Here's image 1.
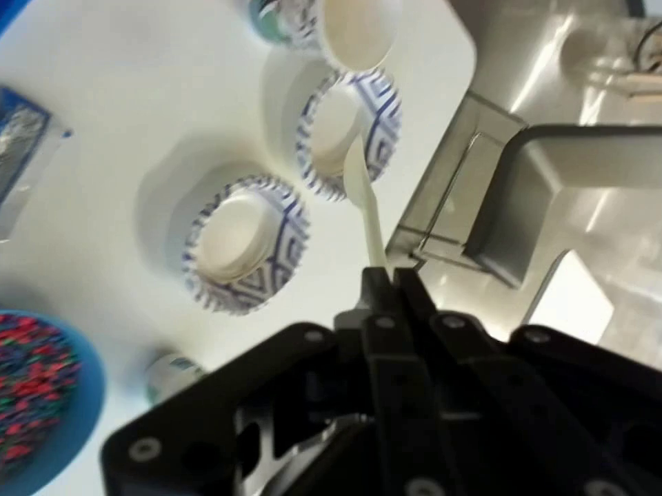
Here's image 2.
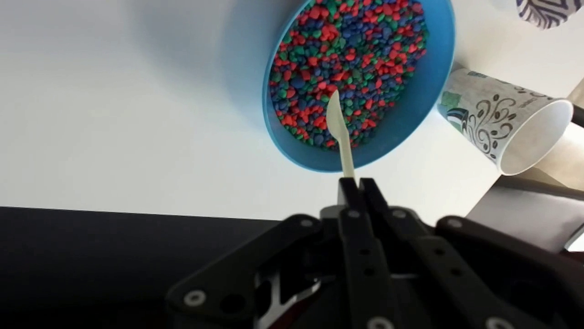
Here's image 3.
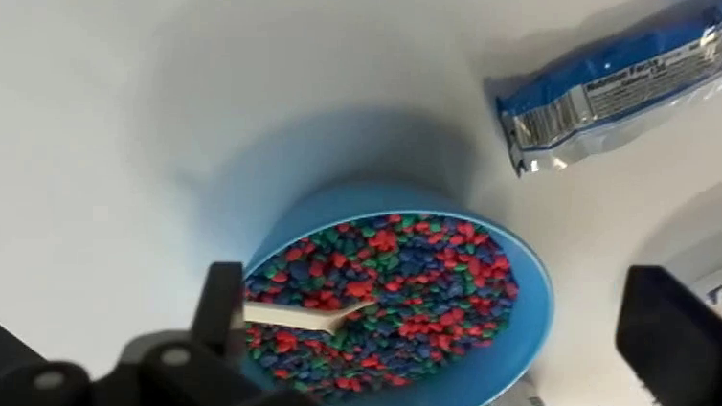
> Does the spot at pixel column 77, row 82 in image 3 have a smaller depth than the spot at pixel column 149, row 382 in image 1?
yes
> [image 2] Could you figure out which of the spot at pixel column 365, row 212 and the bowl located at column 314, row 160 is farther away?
the bowl located at column 314, row 160
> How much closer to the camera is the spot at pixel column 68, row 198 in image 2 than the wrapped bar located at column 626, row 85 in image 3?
0.05 meters
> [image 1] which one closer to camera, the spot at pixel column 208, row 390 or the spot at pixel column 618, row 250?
the spot at pixel column 208, row 390
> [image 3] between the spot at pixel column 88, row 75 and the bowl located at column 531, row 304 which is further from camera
the bowl located at column 531, row 304
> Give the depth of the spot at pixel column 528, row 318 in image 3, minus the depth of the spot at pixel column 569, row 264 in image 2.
0.28 meters
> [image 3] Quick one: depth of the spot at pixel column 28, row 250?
0.37 meters
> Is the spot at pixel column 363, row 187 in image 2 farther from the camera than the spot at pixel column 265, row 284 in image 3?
no
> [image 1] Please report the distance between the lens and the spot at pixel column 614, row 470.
0.08 meters
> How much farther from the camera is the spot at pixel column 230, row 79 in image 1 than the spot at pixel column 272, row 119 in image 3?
0.11 meters
